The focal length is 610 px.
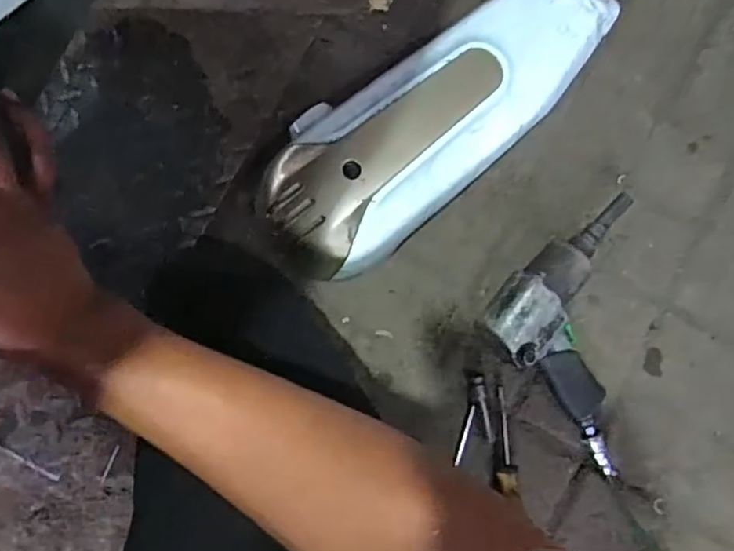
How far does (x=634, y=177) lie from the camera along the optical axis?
77.3cm

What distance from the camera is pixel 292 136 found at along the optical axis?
0.689m

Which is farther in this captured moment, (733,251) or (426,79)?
(733,251)

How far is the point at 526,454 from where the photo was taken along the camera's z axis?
2.445ft

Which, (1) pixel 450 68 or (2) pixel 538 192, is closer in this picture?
(1) pixel 450 68

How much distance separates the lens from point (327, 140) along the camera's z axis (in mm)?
658

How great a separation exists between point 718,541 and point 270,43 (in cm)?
79.0

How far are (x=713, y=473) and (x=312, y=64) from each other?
26.70 inches

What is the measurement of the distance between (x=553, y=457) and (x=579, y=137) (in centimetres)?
39.1

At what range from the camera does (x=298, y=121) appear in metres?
0.700

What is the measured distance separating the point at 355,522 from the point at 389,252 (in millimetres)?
439

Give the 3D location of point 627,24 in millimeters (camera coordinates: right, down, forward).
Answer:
(324, -313, 779)

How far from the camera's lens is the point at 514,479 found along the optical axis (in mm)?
744

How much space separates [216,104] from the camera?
71.3 centimetres

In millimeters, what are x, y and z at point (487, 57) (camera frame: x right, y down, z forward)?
(135, -246, 691)

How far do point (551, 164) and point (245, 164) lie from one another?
383mm

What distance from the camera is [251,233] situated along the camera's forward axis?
2.273ft

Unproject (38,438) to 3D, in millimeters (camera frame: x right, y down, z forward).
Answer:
(-354, 175, 638)

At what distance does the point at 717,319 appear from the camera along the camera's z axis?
2.514ft

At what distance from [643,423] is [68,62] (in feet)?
2.644
